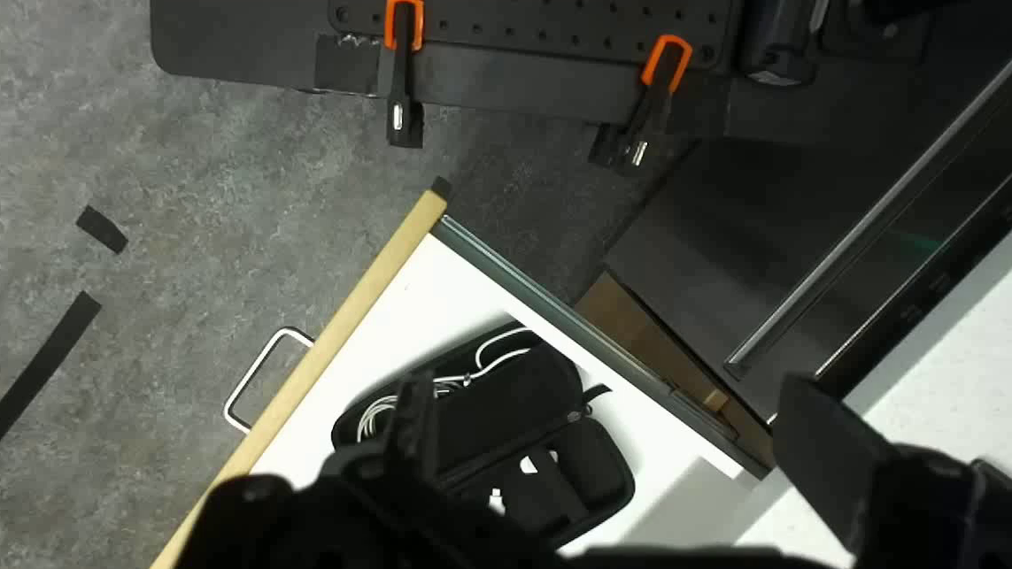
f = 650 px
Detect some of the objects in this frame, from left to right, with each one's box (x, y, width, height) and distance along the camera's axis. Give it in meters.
1. black tape strip: [76, 205, 51, 49]; 1.311 m
2. white cable: [357, 385, 97, 57]; 0.612 m

